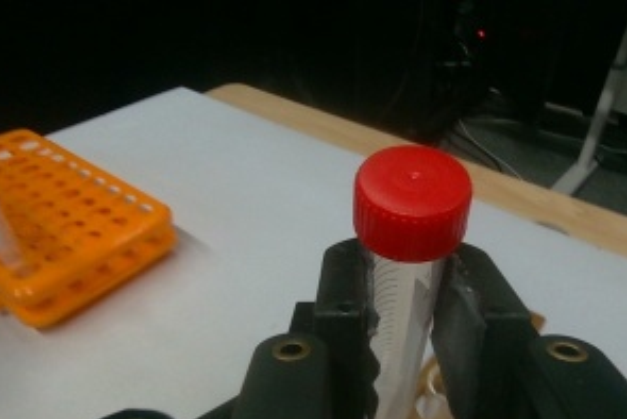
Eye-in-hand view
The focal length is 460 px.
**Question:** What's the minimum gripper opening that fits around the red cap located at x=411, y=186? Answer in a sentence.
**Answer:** Side to side, the width of the red cap located at x=411, y=186 is about 0.018 meters.

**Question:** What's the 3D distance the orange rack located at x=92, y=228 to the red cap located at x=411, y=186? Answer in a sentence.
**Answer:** The distance from the orange rack located at x=92, y=228 to the red cap located at x=411, y=186 is 0.344 meters.

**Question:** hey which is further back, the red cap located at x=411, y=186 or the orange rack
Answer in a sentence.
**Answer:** Between the red cap located at x=411, y=186 and the orange rack, the more distant from the lens is the orange rack.

